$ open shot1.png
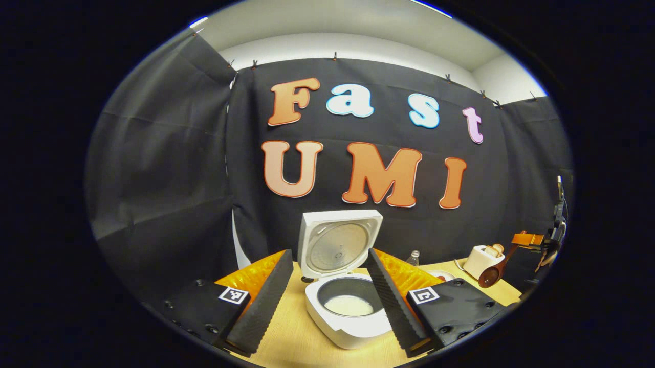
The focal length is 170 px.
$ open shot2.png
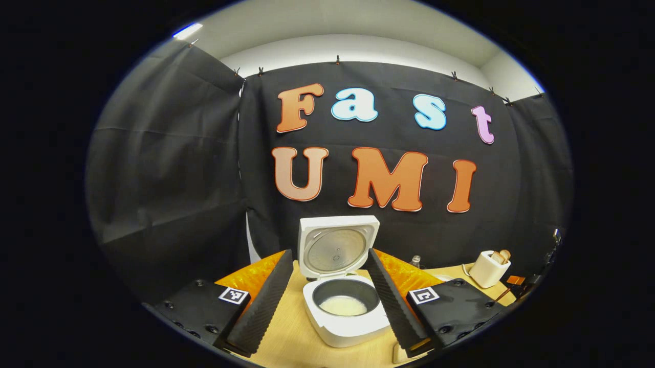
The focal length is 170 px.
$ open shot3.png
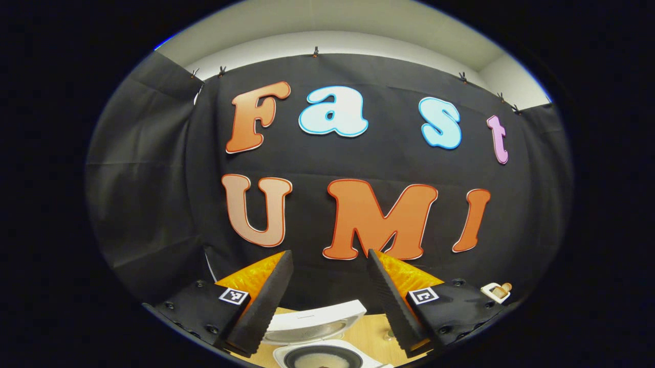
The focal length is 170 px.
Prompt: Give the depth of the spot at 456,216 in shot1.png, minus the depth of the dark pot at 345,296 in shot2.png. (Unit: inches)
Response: 9.0 in.

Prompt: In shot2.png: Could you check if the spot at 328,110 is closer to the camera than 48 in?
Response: Yes.

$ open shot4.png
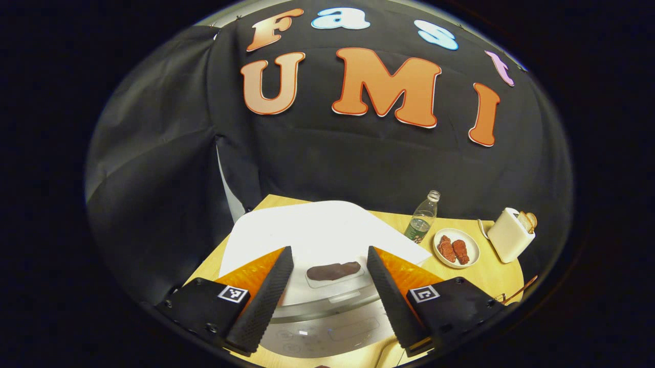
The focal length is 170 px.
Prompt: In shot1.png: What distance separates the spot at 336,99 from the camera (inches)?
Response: About 28.1 in.

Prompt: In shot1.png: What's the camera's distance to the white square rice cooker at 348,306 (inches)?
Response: About 15.3 in.

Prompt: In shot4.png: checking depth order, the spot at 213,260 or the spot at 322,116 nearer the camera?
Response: The spot at 213,260.

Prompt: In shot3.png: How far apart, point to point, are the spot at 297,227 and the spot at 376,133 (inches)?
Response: About 17.1 in.

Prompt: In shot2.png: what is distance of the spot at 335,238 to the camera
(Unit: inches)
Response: About 17.0 in.

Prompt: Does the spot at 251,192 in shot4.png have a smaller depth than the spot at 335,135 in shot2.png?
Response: No.

